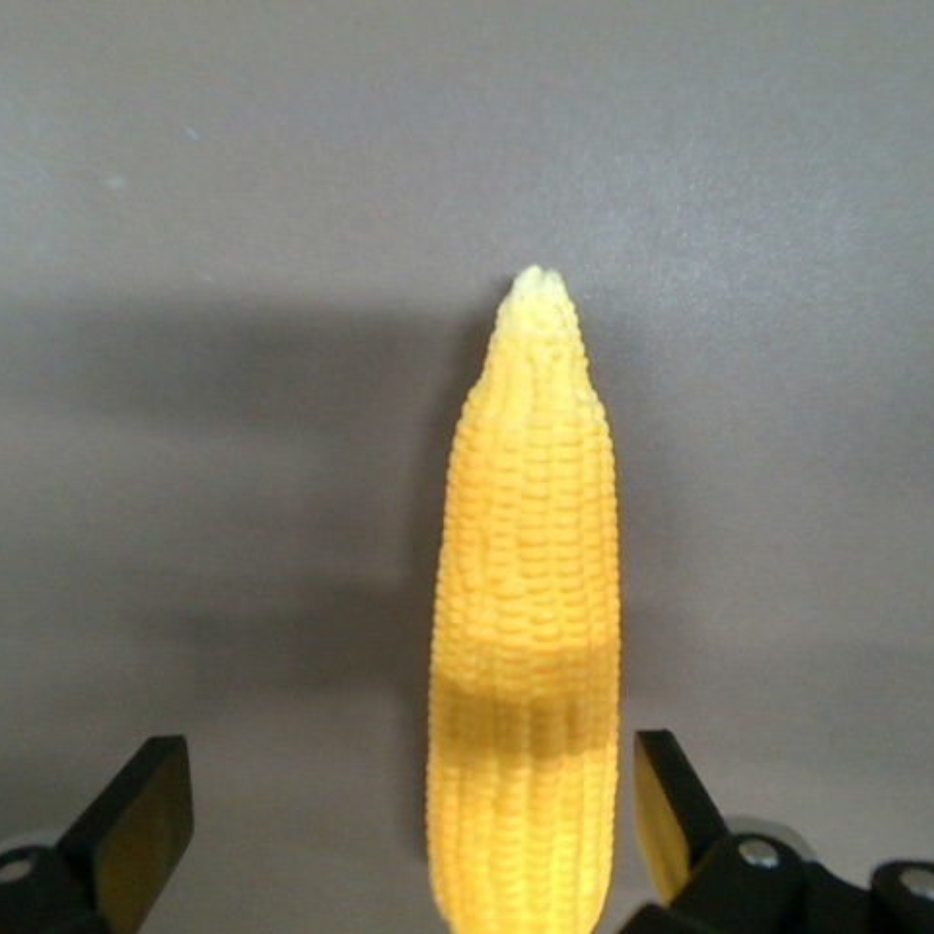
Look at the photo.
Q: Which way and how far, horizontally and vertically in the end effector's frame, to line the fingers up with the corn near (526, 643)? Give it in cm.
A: You'd move 2.5 cm to the right and 2.0 cm up.
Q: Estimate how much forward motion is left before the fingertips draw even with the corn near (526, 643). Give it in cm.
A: 0.8 cm.
